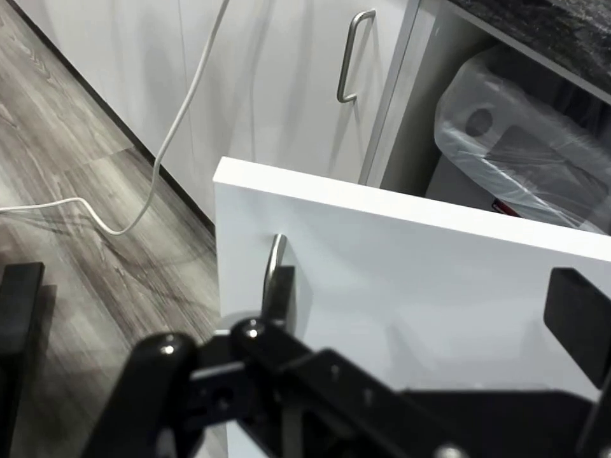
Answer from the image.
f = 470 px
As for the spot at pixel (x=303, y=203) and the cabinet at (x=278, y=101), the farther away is the cabinet at (x=278, y=101).
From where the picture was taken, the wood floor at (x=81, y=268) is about 115 cm away.
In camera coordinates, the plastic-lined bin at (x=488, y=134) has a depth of 49 cm.
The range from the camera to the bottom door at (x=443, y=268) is 27 cm.
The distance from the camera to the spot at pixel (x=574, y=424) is 8 cm.
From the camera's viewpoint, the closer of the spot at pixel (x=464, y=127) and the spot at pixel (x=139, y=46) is the spot at pixel (x=464, y=127).
